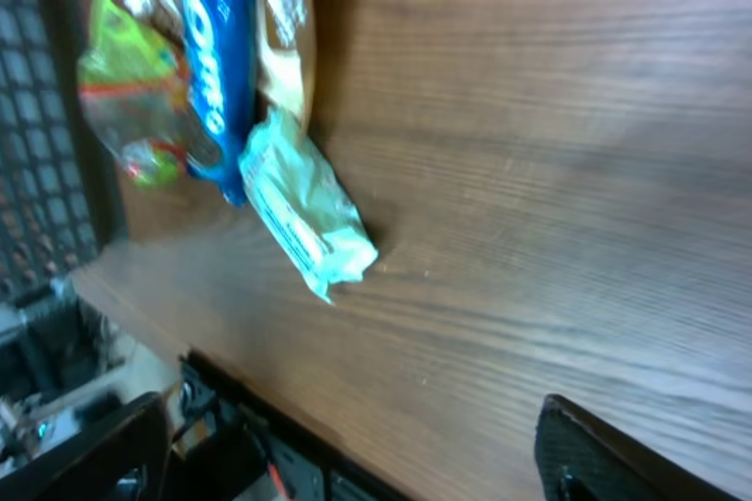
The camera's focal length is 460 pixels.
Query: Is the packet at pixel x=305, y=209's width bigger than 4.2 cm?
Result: Yes.
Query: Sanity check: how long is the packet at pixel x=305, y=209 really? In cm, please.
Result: 12.2
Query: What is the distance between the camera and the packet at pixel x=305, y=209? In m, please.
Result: 0.291
